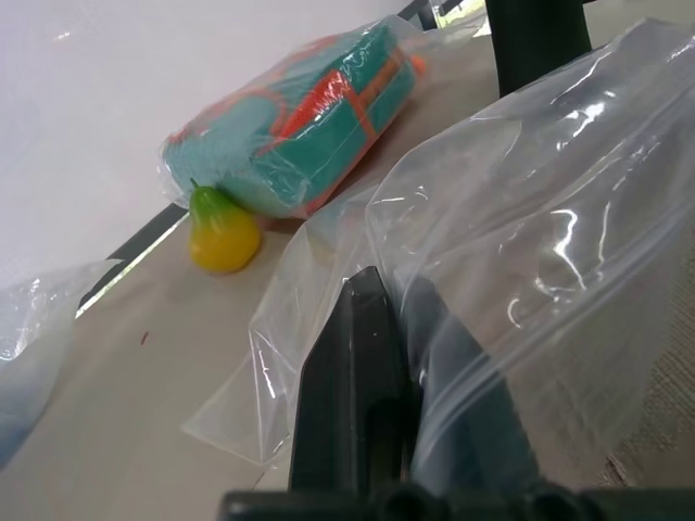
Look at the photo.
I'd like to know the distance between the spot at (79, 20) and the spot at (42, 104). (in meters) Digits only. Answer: 0.107
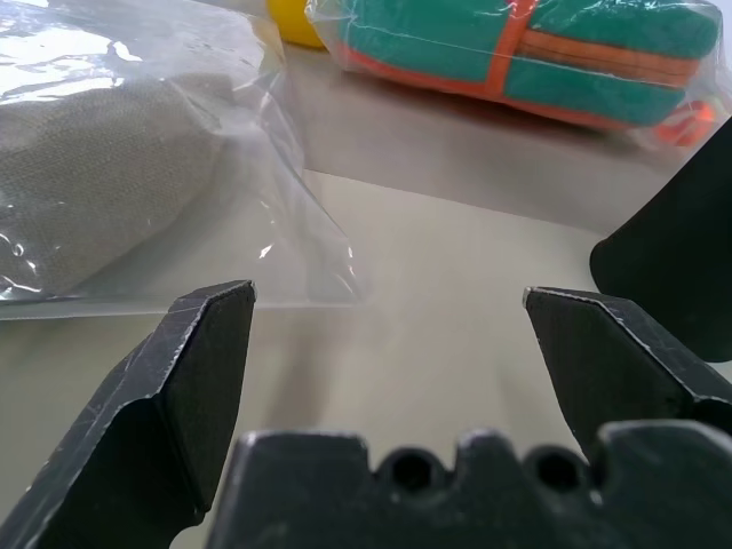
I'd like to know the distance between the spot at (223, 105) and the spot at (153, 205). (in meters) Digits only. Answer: 0.069
